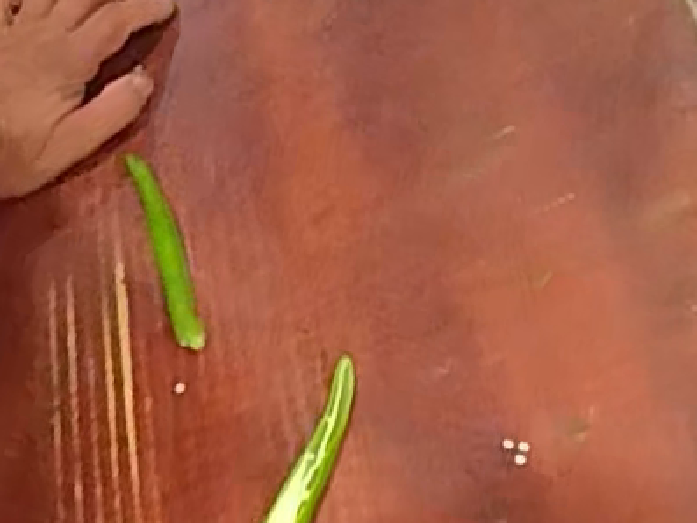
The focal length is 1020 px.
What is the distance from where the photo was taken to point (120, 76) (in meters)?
0.535

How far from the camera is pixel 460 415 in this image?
0.456 metres

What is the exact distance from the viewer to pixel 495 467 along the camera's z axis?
44.5 cm

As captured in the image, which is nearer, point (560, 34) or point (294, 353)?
point (294, 353)

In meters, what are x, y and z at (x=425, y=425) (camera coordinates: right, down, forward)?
(0.034, 0.071, 0.456)

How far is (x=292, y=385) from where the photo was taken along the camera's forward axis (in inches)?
18.40

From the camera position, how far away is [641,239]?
1.613 feet

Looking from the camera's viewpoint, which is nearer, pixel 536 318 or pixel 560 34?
pixel 536 318

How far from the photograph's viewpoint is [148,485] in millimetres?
454

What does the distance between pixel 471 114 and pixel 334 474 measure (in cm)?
20.5

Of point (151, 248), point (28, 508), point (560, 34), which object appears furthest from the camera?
point (560, 34)

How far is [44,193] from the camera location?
0.514m

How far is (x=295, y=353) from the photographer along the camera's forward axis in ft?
1.553

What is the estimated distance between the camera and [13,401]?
475 millimetres

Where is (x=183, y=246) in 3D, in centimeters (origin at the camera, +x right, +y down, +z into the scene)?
(-8.1, -0.8, 49.8)

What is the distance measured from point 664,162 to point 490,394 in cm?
15.2

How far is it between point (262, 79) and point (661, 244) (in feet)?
0.745

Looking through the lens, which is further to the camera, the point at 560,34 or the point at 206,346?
the point at 560,34

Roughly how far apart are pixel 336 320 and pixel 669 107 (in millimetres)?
206

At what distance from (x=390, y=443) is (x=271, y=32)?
0.248 m

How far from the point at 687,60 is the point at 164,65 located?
282 millimetres

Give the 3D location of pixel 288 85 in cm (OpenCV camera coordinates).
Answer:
(-3.3, -9.8, 55.5)

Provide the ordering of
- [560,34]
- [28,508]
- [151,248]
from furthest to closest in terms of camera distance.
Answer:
[560,34] > [151,248] > [28,508]
